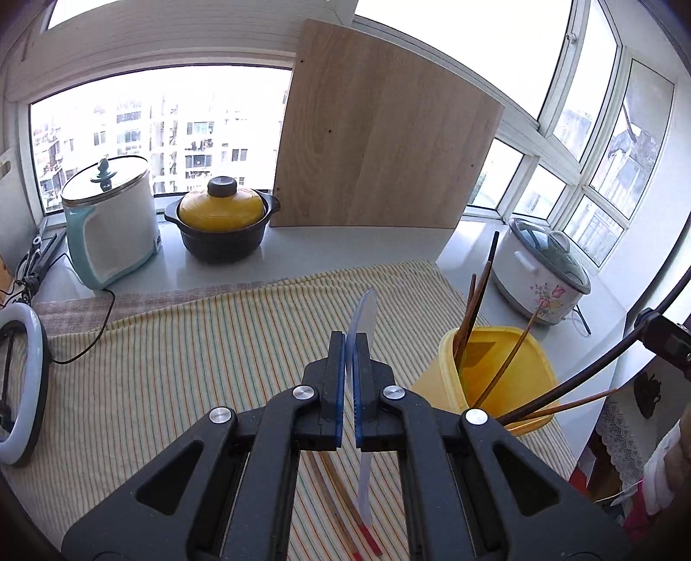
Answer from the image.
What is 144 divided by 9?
16
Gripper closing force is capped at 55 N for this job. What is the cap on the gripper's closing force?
55 N
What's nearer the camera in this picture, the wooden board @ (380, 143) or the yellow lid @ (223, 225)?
The yellow lid.
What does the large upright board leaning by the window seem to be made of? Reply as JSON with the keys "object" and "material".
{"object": "upright board", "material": "wood or wood-look panel"}
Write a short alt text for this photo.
A robot gripper reaches over a striped cloth on a counter by the windows, with cookware and a container of sticks around it.
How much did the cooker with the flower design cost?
The photo doesn't show what the cooker cost, so I can't tell.
